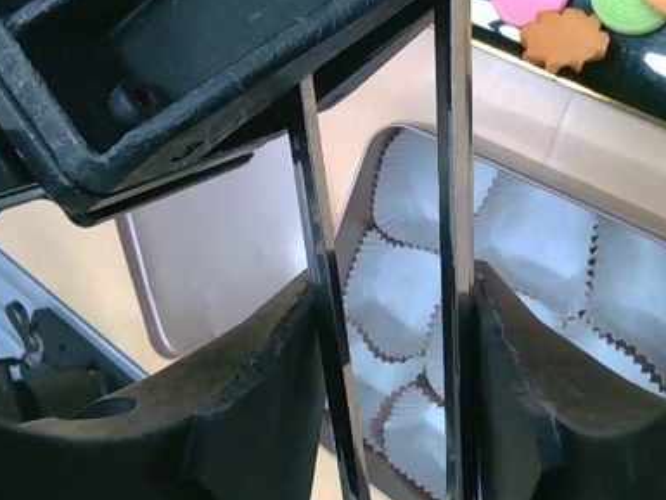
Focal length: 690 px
(1) camera to the spot at pixel [357, 54] distance pls
Solution: About 12.0 centimeters from the camera.
(2) camera to the spot at pixel [279, 236] distance pls
Solution: About 46.4 centimeters from the camera.
(3) camera to the spot at pixel [424, 16] distance pls
Solution: About 11.0 centimeters from the camera.
(4) camera to the spot at pixel [653, 402] distance pls
Solution: About 7.3 centimeters from the camera.
